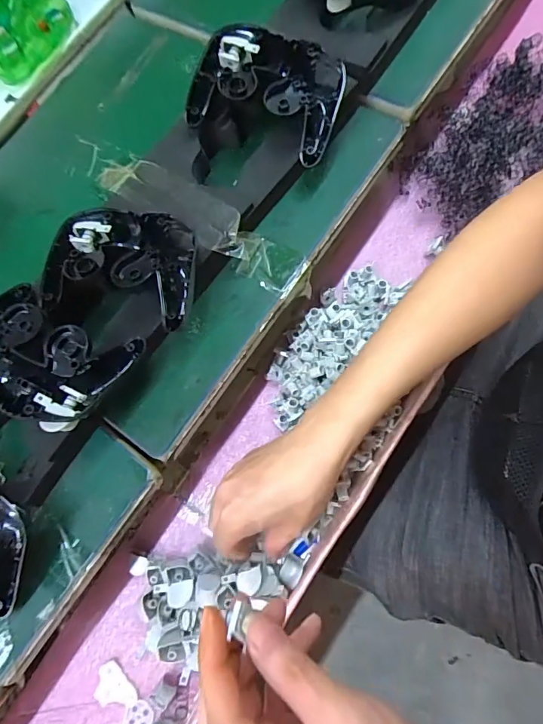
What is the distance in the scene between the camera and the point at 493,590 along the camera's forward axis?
422 mm

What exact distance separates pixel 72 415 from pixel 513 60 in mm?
624

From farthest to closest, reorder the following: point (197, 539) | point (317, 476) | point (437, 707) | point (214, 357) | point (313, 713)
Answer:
point (437, 707), point (197, 539), point (214, 357), point (317, 476), point (313, 713)

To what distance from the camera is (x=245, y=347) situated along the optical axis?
38.8cm

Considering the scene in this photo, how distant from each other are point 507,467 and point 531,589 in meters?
0.12

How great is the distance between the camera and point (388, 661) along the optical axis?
92.7cm

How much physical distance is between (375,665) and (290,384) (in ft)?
2.67

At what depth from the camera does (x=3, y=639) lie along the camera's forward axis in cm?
34.5

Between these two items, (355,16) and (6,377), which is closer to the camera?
(6,377)

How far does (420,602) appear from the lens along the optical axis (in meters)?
0.45

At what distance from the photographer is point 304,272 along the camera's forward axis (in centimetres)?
40.1

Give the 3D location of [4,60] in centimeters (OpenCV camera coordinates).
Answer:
(-32.6, -36.8, 52.7)

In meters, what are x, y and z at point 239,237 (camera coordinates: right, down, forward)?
(-0.029, -0.112, 0.390)

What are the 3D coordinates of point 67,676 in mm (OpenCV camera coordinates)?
(-198, 305, 419)

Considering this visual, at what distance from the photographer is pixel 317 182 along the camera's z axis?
42.0 centimetres

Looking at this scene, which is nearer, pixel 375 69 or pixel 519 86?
pixel 375 69

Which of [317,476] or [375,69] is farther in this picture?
[375,69]

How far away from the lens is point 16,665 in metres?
0.34

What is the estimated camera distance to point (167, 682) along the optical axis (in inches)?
15.73

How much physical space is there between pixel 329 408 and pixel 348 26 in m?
0.38

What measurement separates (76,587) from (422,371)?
32.5 centimetres

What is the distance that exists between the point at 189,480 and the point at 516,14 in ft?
2.34

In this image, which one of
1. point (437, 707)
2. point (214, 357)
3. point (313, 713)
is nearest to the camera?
point (313, 713)
